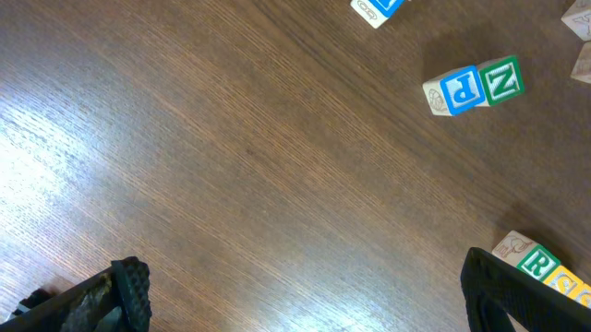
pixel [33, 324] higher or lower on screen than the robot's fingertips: Lower
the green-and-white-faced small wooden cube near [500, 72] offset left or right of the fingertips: Right by 15.6cm
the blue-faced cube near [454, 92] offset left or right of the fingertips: Right by 12.3cm
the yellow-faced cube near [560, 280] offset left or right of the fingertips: Right by 23.5cm
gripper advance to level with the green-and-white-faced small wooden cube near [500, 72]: 16.4cm
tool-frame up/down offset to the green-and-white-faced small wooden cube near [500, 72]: Up by 3.7cm
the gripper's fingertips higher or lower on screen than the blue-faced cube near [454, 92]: Lower
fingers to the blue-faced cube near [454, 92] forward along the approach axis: 16.0cm
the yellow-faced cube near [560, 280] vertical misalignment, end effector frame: Down by 13.4cm
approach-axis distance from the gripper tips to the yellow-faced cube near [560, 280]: 12.1cm
